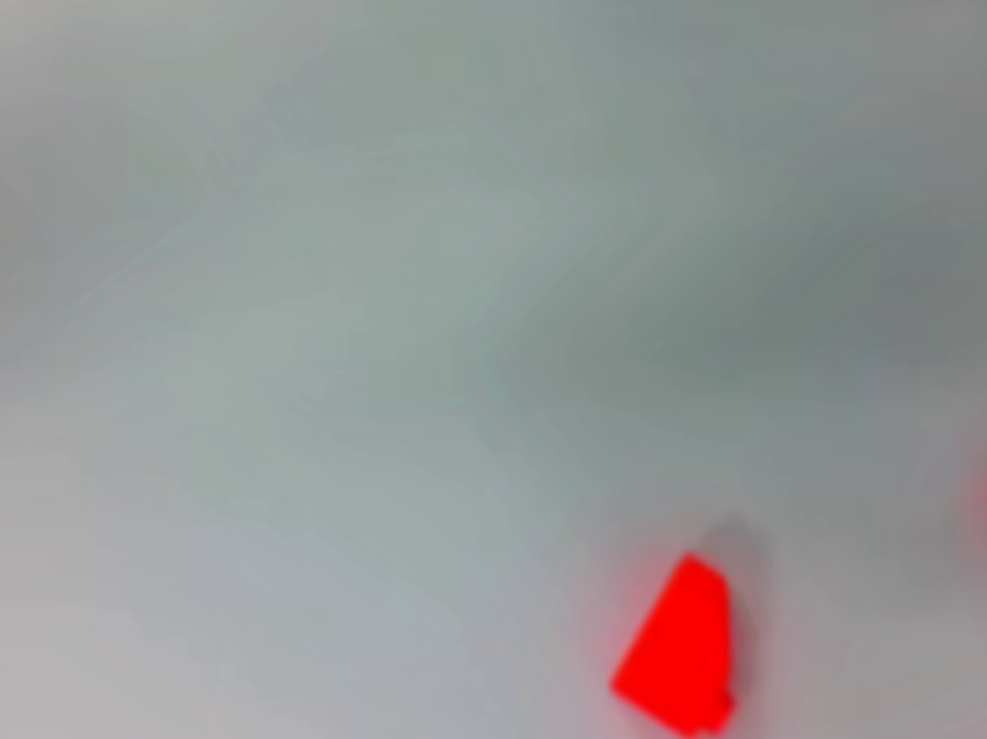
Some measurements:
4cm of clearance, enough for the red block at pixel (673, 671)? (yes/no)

yes

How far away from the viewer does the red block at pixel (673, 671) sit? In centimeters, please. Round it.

27cm or so.

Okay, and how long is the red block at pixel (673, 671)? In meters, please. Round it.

That's around 0.03m.

